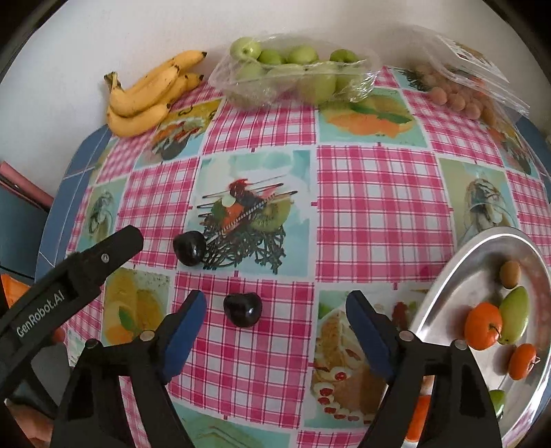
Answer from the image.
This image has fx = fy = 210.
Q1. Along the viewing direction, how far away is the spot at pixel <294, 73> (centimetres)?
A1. I'd say 15.6 centimetres.

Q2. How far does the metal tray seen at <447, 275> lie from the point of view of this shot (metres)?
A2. The depth is 0.100 metres.

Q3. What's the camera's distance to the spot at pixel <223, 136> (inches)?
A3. Maybe 8.5 inches.

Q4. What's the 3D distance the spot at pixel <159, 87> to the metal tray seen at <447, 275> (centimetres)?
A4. Looks like 38.9 centimetres.

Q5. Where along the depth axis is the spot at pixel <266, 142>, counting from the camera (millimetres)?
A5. That's 198 millimetres.

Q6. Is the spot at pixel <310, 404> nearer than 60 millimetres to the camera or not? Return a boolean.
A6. false

